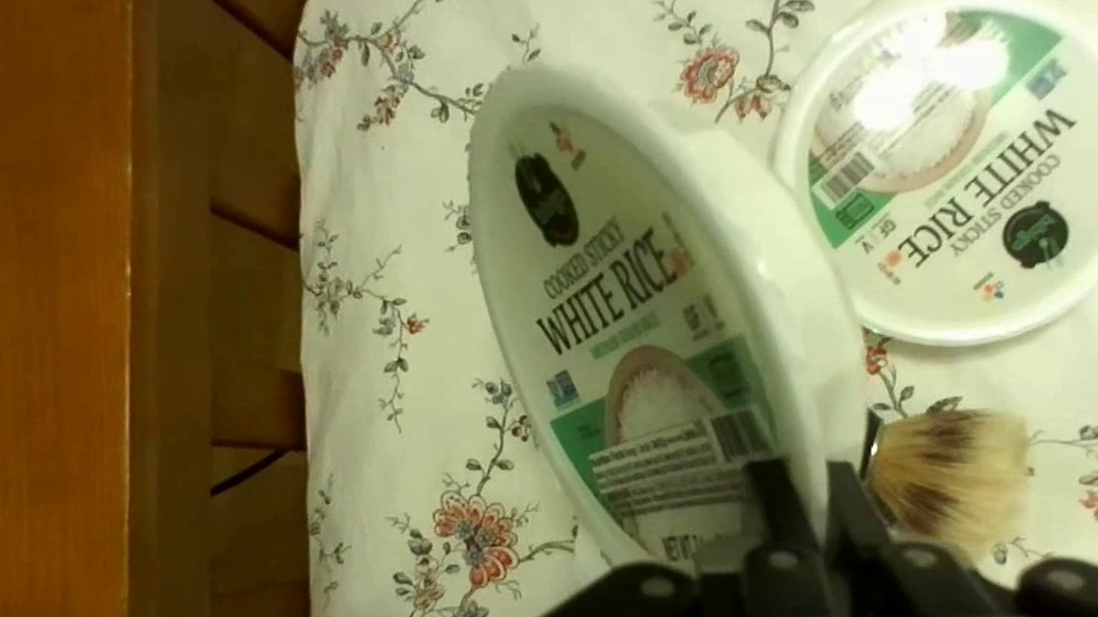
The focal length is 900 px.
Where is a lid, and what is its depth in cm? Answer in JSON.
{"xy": [966, 146], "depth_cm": 32.9}
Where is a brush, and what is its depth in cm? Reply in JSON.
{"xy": [944, 463], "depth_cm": 30.9}
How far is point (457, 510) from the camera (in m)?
0.375
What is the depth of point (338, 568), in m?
0.386
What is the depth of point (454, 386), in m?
0.378
